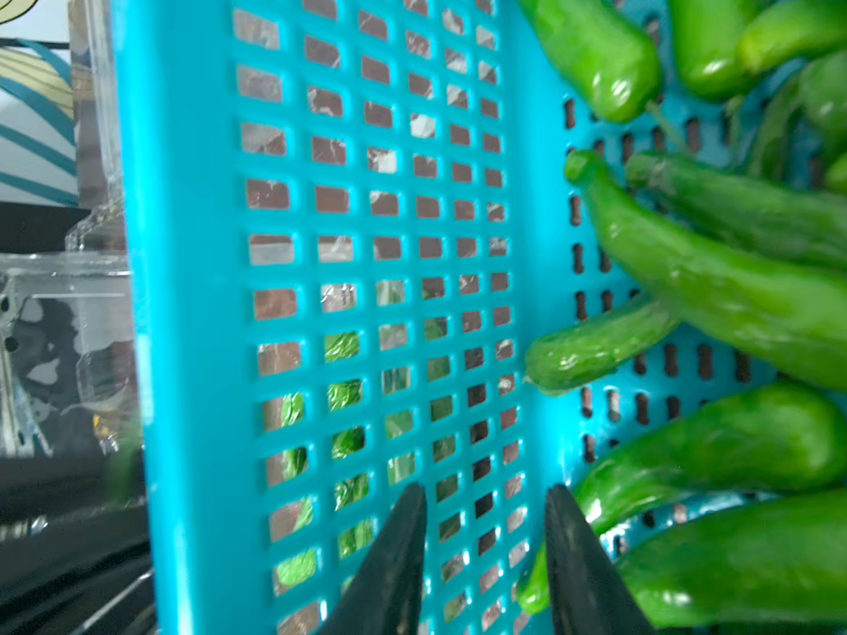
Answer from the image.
If you stood beside the camera facing the same way as the lens, which side is the small green pepper near 838,556 on, right or left?
Answer:
right
Suppose the small green pepper near 838,556 is slid to the left in the camera's view while the gripper stays still. Relative to the gripper, is the small green pepper near 838,556 moving toward it or away from it?
Answer:
toward it
